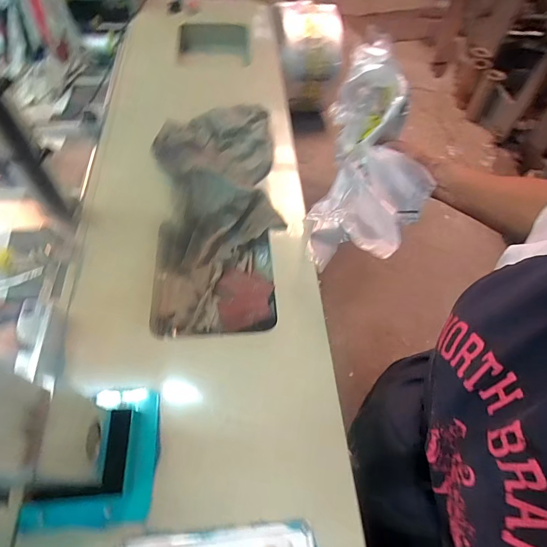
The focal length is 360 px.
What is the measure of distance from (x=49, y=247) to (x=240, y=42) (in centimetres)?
68.6

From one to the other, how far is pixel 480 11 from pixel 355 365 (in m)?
1.92

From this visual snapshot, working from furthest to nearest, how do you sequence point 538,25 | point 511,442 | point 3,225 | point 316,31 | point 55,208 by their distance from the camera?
1. point 316,31
2. point 538,25
3. point 3,225
4. point 55,208
5. point 511,442

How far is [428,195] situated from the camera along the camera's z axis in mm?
522

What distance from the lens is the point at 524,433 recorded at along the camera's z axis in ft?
0.73

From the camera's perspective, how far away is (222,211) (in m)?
0.52

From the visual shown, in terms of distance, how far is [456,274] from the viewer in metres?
1.46

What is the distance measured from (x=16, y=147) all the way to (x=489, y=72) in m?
2.06

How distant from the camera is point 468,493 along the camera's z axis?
0.26 m

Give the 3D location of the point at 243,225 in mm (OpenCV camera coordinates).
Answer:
(-45, -71, 529)

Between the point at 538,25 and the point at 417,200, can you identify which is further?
the point at 538,25

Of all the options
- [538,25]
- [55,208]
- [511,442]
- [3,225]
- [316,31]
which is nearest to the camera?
[511,442]

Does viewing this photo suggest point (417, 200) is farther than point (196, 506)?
Yes

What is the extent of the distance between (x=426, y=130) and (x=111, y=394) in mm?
2178

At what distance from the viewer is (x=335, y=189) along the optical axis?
54.9cm

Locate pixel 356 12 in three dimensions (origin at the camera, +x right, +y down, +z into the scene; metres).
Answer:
(0.547, -1.725, 2.350)

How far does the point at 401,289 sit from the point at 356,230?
1199mm

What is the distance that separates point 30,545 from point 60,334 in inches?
7.75

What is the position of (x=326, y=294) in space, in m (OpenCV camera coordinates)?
(0.238, 0.095, 1.586)

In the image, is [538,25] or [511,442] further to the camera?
[538,25]

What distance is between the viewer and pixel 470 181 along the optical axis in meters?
0.50

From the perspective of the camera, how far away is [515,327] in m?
0.26

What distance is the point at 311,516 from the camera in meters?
0.34
